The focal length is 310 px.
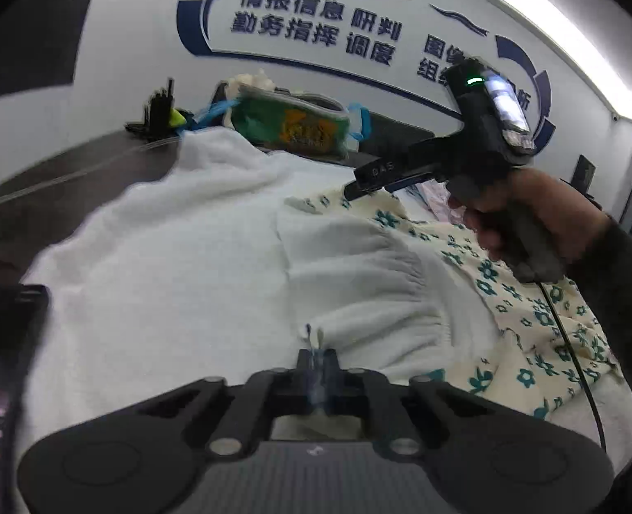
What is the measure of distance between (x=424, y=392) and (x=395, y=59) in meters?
2.911

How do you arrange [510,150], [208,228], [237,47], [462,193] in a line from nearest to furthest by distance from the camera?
1. [510,150]
2. [462,193]
3. [208,228]
4. [237,47]

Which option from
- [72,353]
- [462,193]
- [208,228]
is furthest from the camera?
[208,228]

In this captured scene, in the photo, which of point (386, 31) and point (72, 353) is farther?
point (386, 31)

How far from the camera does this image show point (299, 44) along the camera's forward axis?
2.137 m

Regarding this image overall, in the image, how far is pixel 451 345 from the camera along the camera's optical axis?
20.6cm

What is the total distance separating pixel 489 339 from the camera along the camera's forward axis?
0.224 meters

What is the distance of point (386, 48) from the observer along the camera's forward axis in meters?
2.199

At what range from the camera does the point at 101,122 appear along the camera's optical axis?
2.011 metres

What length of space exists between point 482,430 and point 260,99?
2.407 feet

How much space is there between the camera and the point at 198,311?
0.177 meters

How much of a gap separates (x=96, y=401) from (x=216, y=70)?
8.981 ft

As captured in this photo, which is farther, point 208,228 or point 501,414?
point 208,228

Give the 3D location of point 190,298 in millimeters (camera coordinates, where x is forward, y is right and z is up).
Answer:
(186, -81, -26)

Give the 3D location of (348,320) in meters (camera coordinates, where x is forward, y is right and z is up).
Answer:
(0.199, 0.022, -0.042)

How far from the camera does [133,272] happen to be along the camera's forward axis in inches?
7.53

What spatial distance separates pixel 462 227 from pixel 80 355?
0.516m

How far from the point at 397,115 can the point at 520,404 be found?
2813mm

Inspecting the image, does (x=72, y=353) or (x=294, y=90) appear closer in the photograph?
(x=72, y=353)

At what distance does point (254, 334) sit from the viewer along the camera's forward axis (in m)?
0.174

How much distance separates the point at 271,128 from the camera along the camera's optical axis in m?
0.678

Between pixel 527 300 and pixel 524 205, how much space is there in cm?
20.2

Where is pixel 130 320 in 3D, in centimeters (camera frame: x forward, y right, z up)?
(15.4, -10.9, -3.5)
